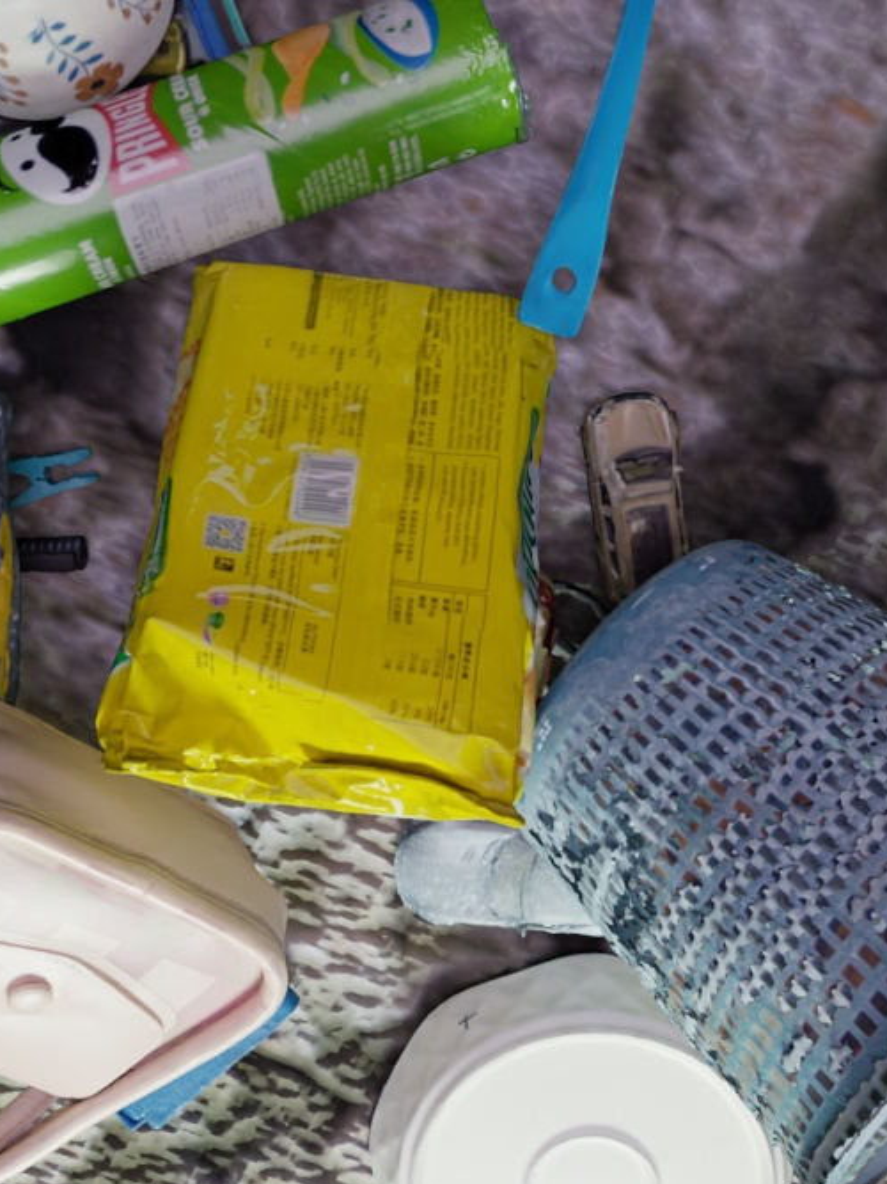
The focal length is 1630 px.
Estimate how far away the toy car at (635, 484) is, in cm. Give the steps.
Opposite edges: (613, 395), (636, 589)
Real size: about 8.4 cm
Size in pixels = sqrt((636 - 613)^2 + (589 - 395)^2) = 195 px
Depth = focal length * real size / size in pixels = 1630 * 8.4 / 195 = 70.2 cm
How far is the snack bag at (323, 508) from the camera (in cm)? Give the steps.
Opposite edges: (323, 272), (323, 808)
Real size: about 20.4 cm
Size in pixels = 808 - 272 = 536 px
Depth = focal length * real size / size in pixels = 1630 * 20.4 / 536 = 62.0 cm
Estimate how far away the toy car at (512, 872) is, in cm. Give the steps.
Opposite edges: (394, 883), (577, 897)
Real size: about 8.4 cm
Size in pixels = sqrt((577 - 394)^2 + (897 - 883)^2) = 184 px
Depth = focal length * real size / size in pixels = 1630 * 8.4 / 184 = 74.4 cm
